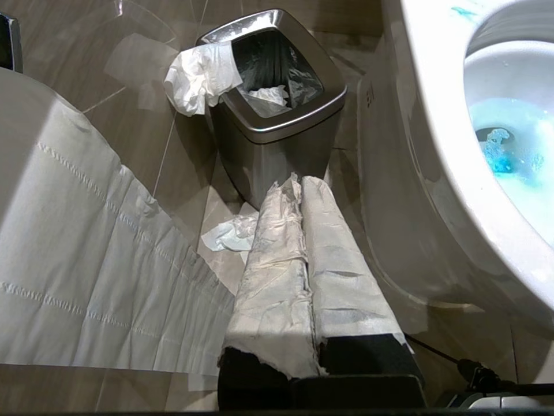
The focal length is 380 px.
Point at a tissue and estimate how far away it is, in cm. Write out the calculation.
Location: (203, 75)
Opposite edges: (165, 91), (237, 69)
Size in pixels = √((237 - 165)² + (91 - 69)²) = 75 px
Physical size ≈ 10.4 cm
Distance = focal length × physical size / size in pixels = 380 × 10.4 / 75 = 52.7 cm
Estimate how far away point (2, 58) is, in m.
0.14
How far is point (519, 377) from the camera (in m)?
0.65
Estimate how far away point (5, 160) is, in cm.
12.9
